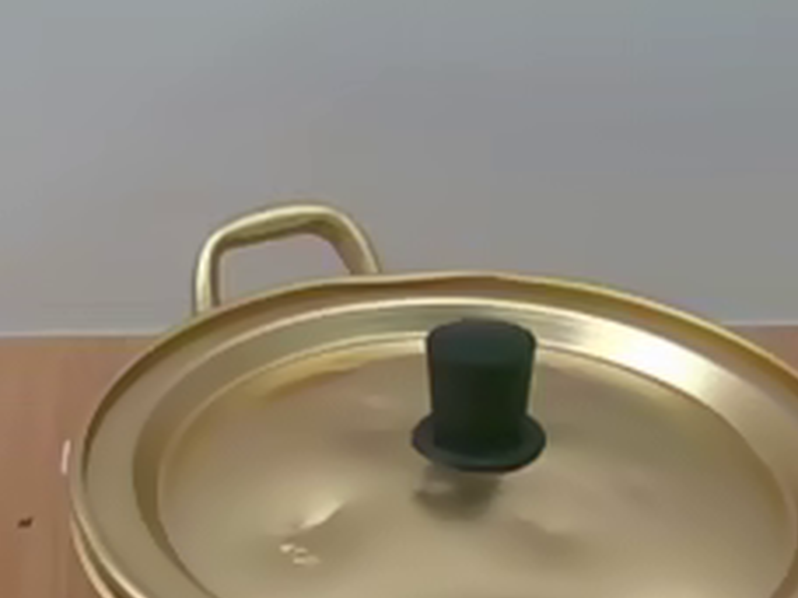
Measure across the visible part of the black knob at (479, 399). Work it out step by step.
Real size: about 3.1 cm
Edges: (479, 319), (479, 470)
Apparent size = 470 - 319 = 151 px
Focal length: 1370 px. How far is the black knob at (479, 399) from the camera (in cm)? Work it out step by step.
Distance from the camera = focal length * real size / apparent size = 1370 * 3.1 / 151 = 28.1 cm
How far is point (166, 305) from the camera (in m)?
0.50
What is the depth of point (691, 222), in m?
0.49
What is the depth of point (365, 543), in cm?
26.5
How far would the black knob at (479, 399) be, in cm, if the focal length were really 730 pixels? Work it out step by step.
Distance from the camera = focal length * real size / apparent size = 730 * 3.1 / 151 = 15.0 cm
